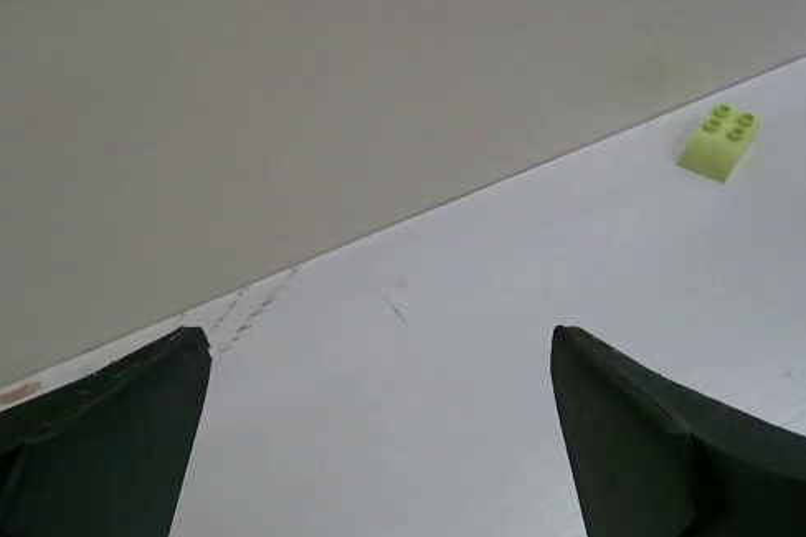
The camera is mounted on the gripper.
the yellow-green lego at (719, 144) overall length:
5.1 centimeters
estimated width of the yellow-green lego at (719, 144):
3.4 centimeters
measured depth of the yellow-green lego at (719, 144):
42.0 centimeters
